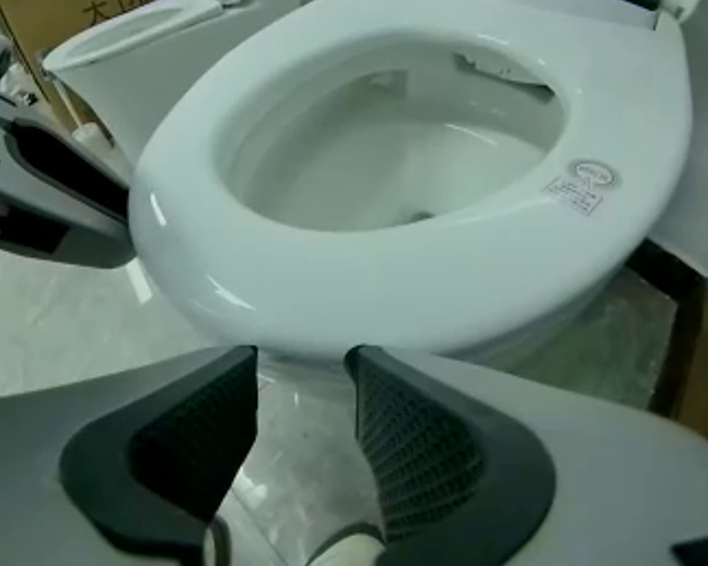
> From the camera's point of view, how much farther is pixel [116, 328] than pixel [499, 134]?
0.155 m
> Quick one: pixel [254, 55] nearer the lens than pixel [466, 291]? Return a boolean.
False
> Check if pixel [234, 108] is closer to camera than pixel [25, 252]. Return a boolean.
False
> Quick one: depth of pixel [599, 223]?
0.141 m
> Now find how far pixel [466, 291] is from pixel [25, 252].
0.195 m
